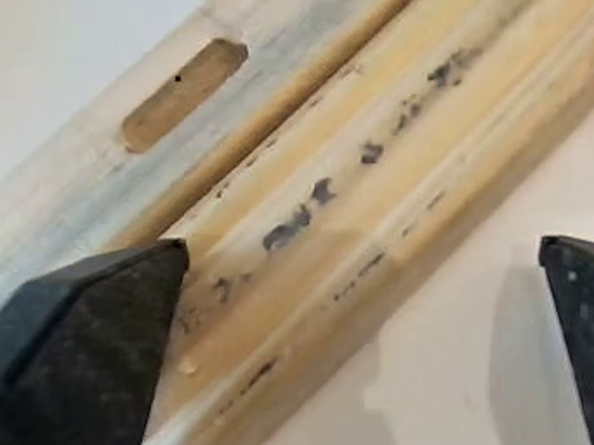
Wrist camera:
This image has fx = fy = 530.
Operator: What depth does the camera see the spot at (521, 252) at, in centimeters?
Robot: Somewhere near 10.9 centimeters.
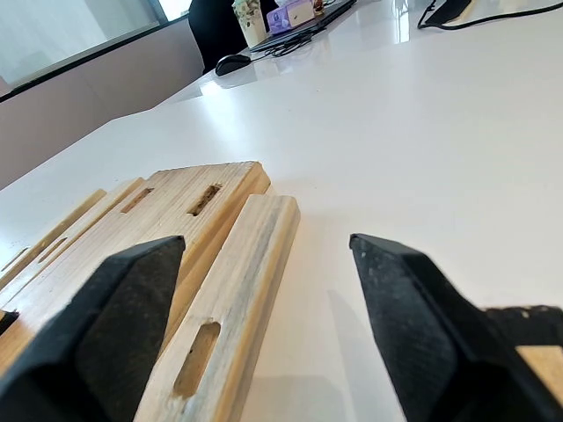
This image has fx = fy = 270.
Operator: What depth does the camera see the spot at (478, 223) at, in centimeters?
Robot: Somewhere near 13.2 centimeters.
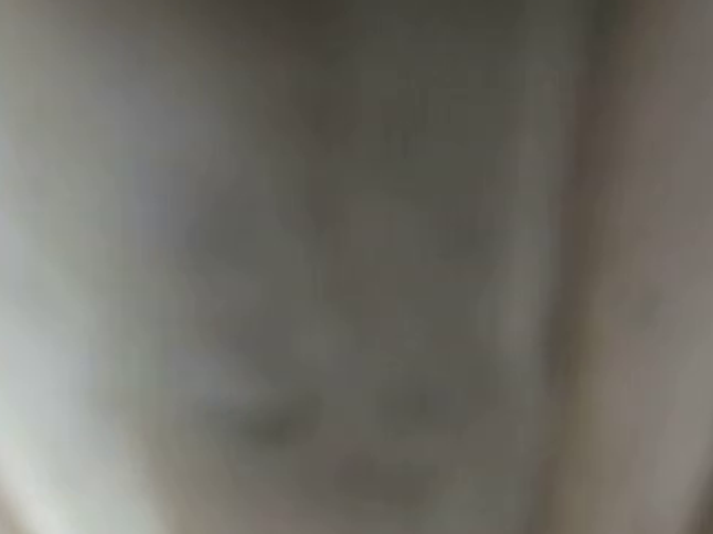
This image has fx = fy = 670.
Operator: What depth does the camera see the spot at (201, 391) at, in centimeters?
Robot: Somewhere near 5.1 centimeters.
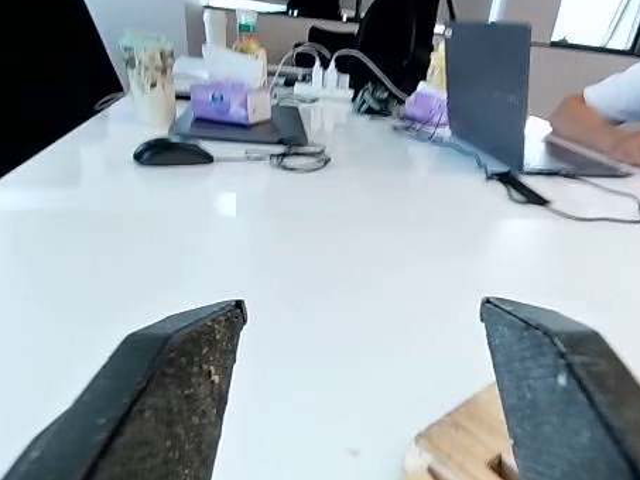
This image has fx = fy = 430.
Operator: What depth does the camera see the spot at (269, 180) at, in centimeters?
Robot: Somewhere near 60.3 centimeters.
